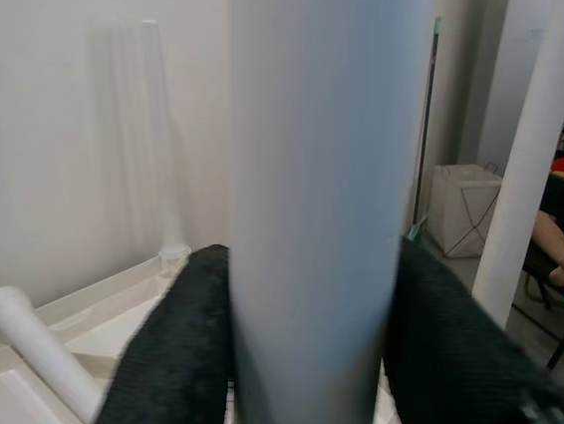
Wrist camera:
What's the depth of pixel x=152, y=128 in this frame, in inches? Tell me briefly. About 25.8 in.
If I drew a straight line from pixel x=152, y=128 to pixel x=331, y=302, how long would it be, in inches? Tell me briefly. Around 25.5 in, point to point.
Depth to pixel x=331, y=302, please. (in inches) Tell me briefly. Approximately 2.6 in.
Which one is farther, camera-wise: pixel x=387, y=369 or pixel x=18, y=390? Tell me briefly. The farther one is pixel x=18, y=390.
